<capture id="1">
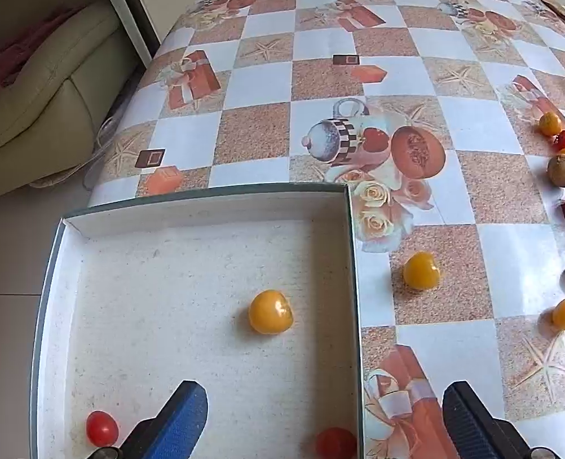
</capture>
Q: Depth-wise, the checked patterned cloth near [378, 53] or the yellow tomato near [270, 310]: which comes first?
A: The yellow tomato
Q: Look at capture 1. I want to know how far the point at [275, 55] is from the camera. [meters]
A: 0.337 meters
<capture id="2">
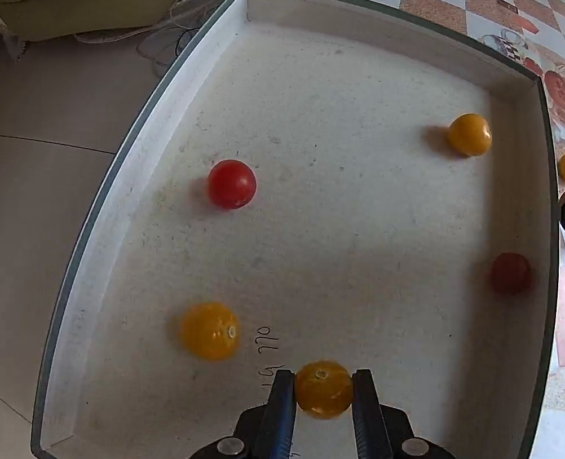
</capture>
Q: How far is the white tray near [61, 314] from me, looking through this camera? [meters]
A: 0.122 meters
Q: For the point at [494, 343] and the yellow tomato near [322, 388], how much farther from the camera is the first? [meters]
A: 0.041 meters
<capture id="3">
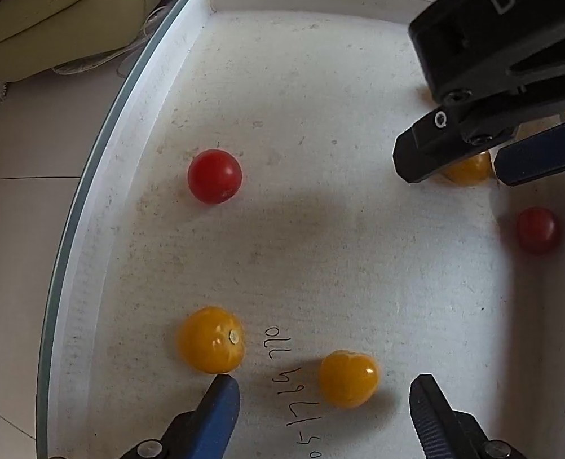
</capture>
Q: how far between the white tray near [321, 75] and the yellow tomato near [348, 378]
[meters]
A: 0.149 meters
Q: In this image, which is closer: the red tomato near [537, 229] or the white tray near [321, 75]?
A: The red tomato
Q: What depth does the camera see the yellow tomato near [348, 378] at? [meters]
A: 0.104 meters
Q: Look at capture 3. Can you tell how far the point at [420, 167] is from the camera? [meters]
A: 0.111 meters
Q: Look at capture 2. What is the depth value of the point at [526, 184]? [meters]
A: 0.170 meters
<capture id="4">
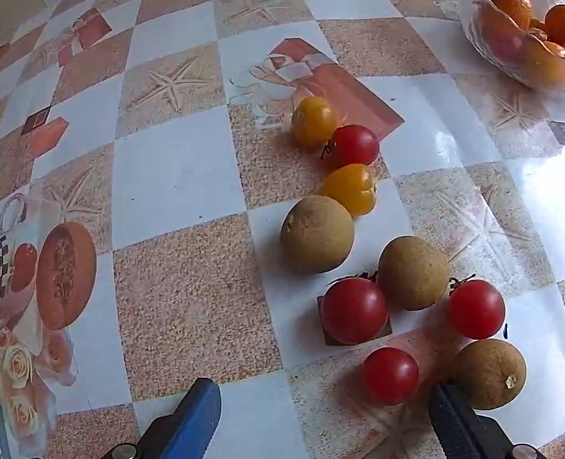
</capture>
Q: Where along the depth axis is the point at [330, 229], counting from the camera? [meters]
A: 0.115 meters
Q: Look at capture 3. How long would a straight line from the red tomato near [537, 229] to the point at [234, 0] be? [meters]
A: 0.223 meters
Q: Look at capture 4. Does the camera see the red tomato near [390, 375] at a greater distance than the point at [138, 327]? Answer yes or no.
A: No
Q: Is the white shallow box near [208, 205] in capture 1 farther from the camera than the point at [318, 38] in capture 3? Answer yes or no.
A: Yes
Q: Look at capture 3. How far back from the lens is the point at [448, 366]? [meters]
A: 0.118 meters
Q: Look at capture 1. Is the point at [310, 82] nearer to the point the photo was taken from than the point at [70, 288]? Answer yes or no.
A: No
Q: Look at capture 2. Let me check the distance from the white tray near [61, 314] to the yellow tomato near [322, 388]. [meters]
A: 0.110 meters
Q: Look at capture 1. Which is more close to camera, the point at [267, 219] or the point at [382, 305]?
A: The point at [382, 305]
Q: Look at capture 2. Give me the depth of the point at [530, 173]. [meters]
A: 0.168 meters
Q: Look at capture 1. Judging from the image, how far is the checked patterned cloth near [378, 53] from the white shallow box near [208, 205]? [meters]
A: 0.236 meters
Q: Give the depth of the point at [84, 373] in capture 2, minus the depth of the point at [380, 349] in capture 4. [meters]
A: 0.035 meters
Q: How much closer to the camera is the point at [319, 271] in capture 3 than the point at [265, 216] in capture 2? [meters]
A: 0.030 meters
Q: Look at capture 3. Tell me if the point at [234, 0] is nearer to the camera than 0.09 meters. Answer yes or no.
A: No
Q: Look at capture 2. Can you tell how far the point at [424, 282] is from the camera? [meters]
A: 0.154 meters
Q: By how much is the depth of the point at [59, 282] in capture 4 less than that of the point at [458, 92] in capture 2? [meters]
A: 0.061 meters
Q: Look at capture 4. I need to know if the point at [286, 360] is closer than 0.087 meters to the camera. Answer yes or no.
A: No
